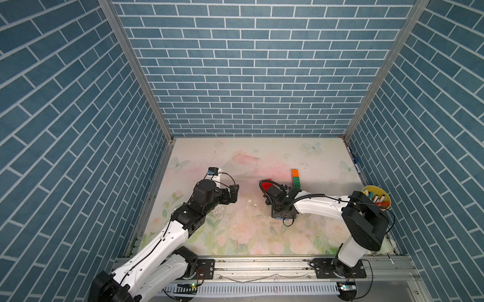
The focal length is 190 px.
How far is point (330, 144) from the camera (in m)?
1.228
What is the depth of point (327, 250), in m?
0.808
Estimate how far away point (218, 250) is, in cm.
80.3
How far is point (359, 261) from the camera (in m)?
0.770
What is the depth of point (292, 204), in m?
0.624
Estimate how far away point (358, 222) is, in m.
0.460
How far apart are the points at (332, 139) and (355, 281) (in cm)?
79.1
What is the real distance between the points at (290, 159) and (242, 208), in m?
0.415
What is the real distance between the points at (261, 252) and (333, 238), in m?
0.334
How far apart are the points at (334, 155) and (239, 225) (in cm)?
71.6
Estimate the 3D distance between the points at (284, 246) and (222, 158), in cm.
58.2
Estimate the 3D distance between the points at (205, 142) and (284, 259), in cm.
80.7
